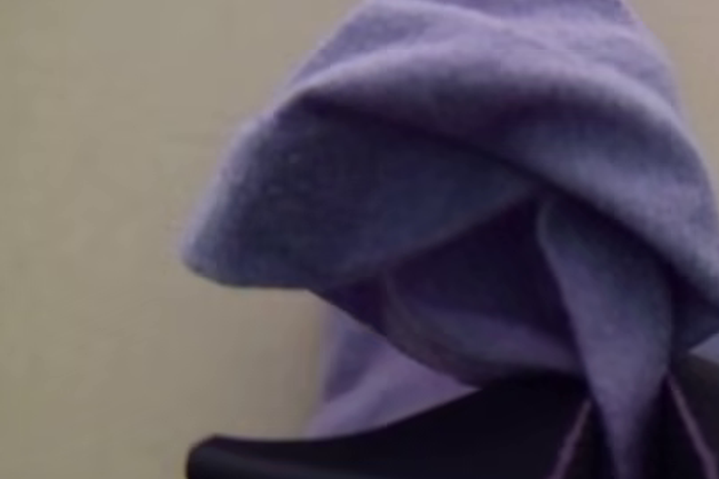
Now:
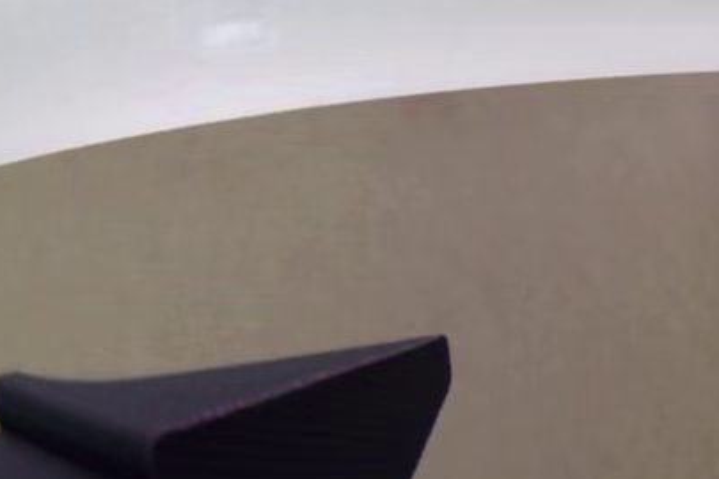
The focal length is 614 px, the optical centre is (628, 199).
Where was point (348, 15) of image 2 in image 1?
out of view
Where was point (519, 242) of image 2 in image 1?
[702, 91]
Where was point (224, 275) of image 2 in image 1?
hidden
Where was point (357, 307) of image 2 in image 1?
hidden
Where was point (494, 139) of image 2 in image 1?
[679, 4]
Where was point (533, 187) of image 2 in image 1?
[711, 50]
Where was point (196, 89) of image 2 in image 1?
out of view
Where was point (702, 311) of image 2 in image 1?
out of view
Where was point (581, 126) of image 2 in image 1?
out of view
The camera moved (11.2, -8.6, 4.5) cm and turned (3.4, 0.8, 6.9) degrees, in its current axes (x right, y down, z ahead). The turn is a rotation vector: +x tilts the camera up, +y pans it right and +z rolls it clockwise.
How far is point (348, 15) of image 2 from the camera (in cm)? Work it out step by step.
Match in image 1: out of view, so can't triangulate
Estimated depth ~ 37.6 cm
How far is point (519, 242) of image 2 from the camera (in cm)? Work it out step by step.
Match in image 1: (702, 91)
Lens distortion: small
With the camera's turn undone = (702, 91) rotated by (-3.4, -0.8, -6.9) degrees = (682, 121)
Parallax in x = 682 - 519 = 163 px
Pixels from centre = 682 - 628 = 54 px
Depth = (focal length * move right - pixels from centre * move ahead) / parallax = (614 * 11.2 - 54 * 4.5) / 163 = (6876.8 - 243) / 163 = 6633.8 / 163 = 40.7 cm
